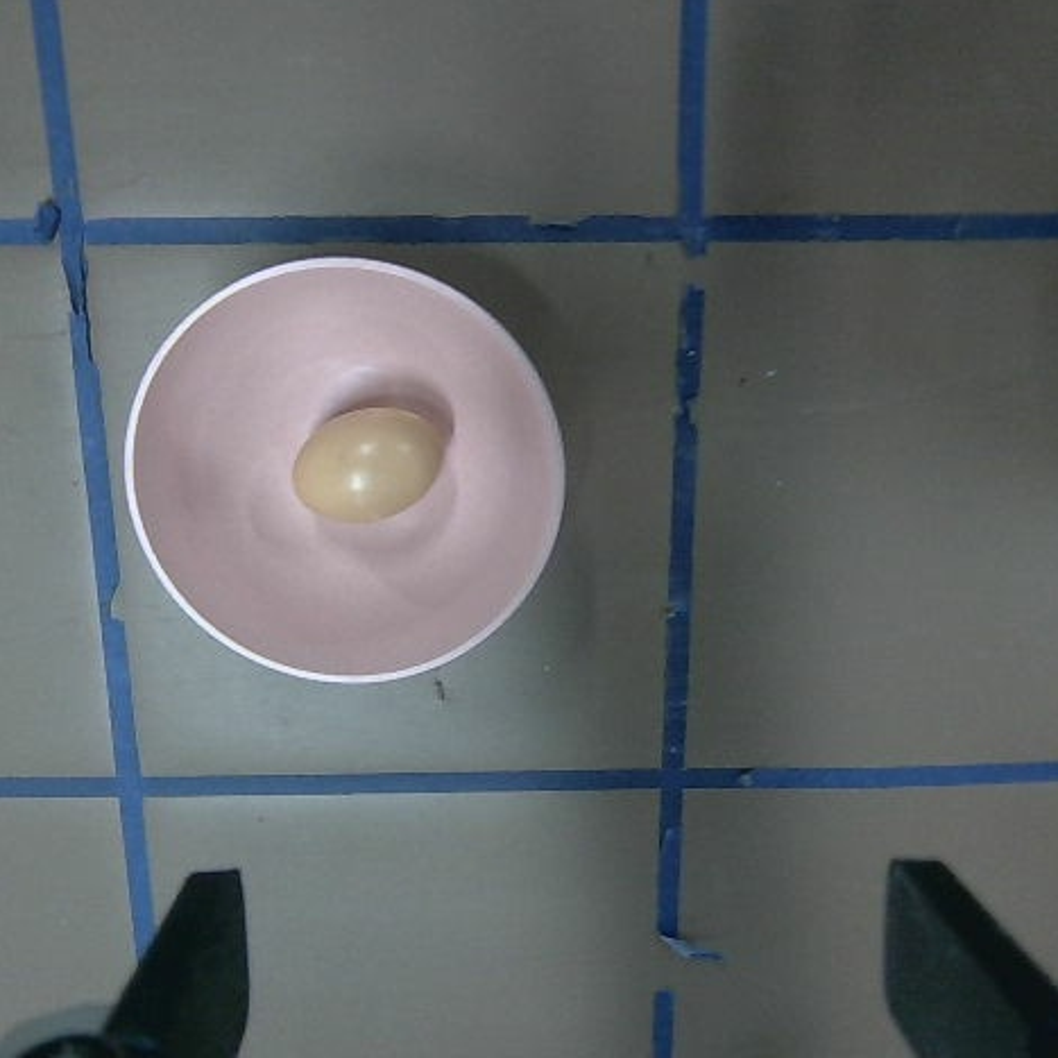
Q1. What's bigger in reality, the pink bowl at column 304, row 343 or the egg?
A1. The pink bowl.

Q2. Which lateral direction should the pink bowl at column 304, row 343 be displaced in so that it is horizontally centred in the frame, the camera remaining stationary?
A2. Right.

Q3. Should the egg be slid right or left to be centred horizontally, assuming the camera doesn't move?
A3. Right.

